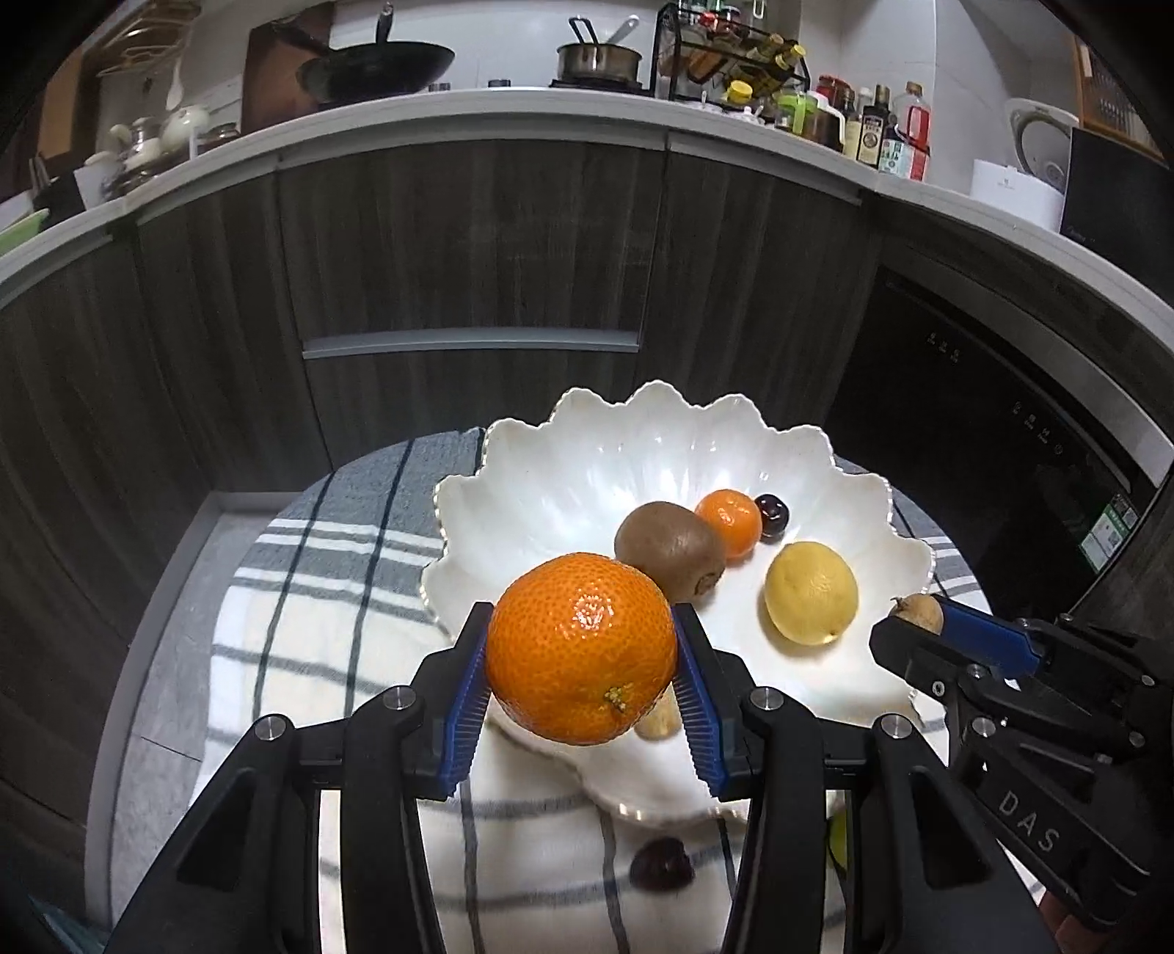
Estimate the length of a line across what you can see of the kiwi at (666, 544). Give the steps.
Physical span ≈ 6.0 cm
Edges: (630, 514), (714, 584)
Span in pixels = √((714 - 630)² + (584 - 514)²) = 109 px
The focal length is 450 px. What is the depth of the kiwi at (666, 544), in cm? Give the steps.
Depth = focal length × physical span / span in pixels = 450 × 6.0 / 109 = 24.8 cm
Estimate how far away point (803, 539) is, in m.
0.289
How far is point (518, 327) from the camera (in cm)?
68.0
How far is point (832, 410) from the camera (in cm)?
77.7
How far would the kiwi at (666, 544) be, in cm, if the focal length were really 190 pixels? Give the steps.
Depth = focal length × physical span / span in pixels = 190 × 6.0 / 109 = 10.5 cm
